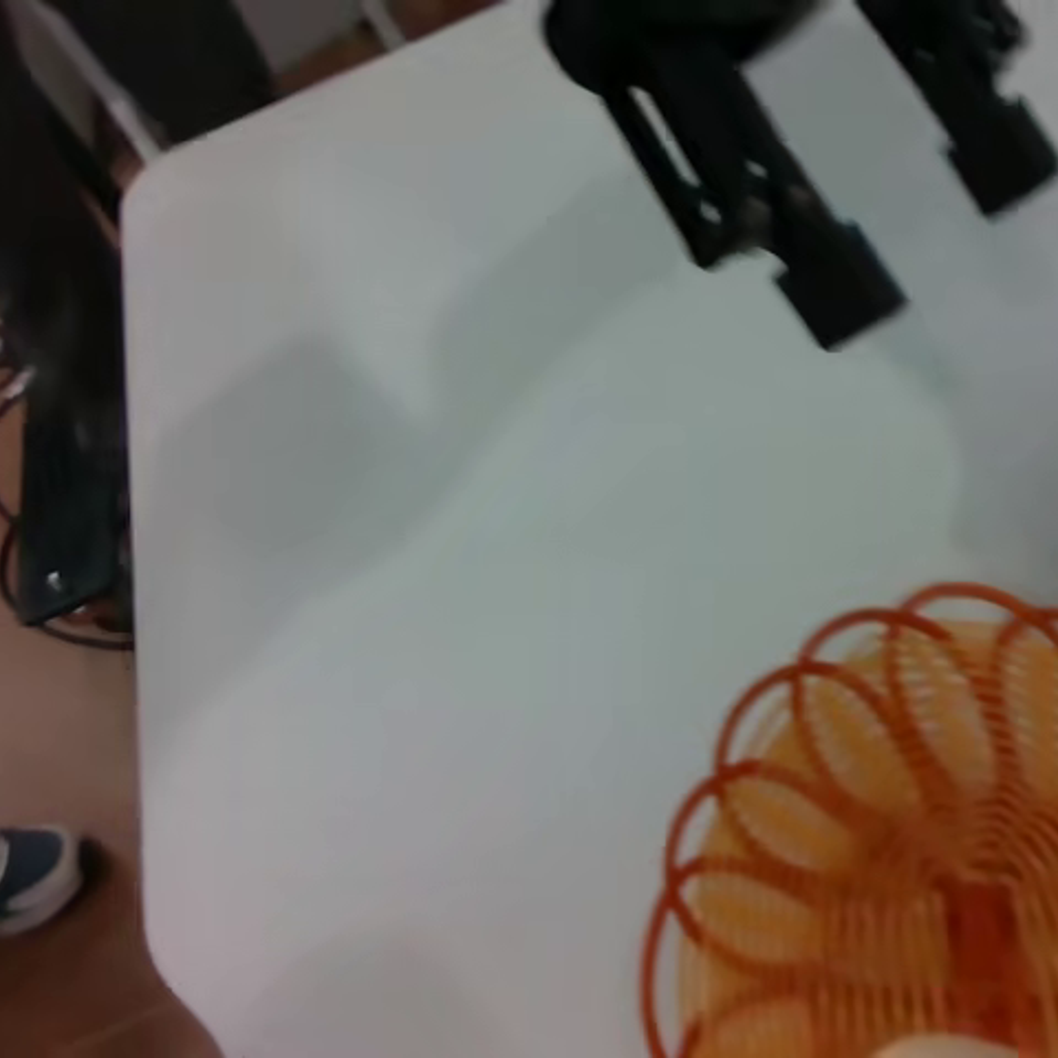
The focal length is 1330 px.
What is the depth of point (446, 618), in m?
0.42
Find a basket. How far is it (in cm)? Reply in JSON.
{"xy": [997, 860], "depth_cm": 30.7}
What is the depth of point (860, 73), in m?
0.53
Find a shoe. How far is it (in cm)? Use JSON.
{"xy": [16, 871], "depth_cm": 123.8}
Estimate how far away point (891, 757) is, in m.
0.32
